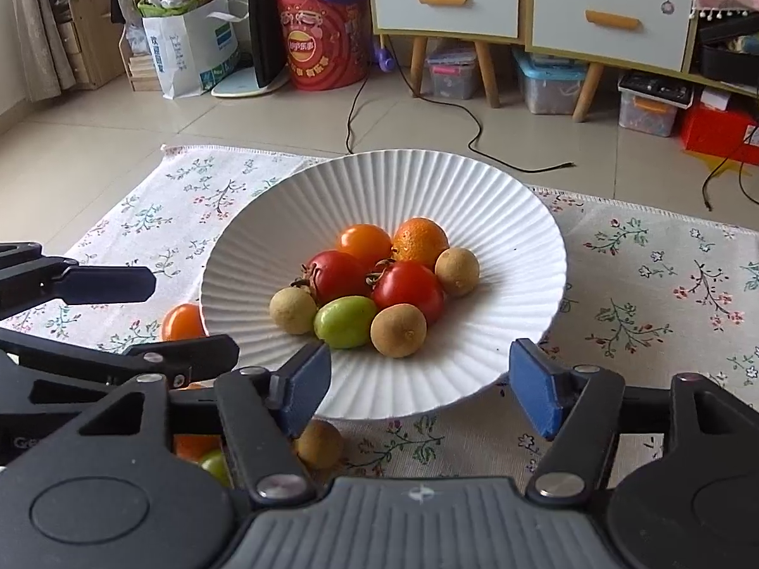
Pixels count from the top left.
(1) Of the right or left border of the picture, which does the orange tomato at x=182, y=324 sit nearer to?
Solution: left
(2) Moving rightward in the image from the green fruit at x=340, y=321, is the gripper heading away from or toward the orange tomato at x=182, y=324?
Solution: away from
